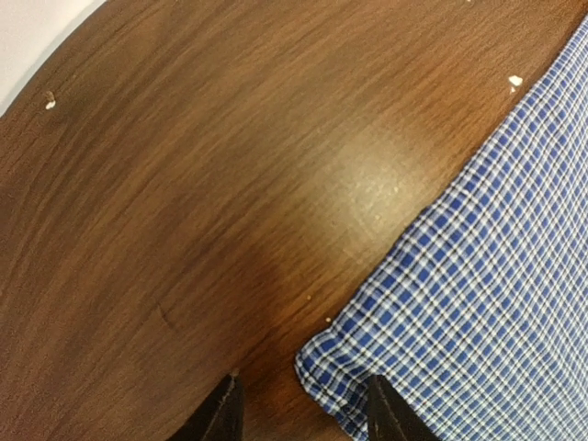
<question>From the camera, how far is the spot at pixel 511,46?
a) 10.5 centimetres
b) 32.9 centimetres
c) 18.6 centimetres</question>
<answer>a)</answer>
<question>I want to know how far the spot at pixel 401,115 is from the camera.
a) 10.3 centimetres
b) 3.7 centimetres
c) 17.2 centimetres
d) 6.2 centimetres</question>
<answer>a)</answer>
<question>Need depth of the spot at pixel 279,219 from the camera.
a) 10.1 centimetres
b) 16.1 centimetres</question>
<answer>a)</answer>
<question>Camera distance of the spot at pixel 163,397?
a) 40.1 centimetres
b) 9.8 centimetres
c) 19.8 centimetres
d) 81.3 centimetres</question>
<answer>b)</answer>
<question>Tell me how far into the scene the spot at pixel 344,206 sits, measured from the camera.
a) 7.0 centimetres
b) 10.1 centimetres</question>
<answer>b)</answer>
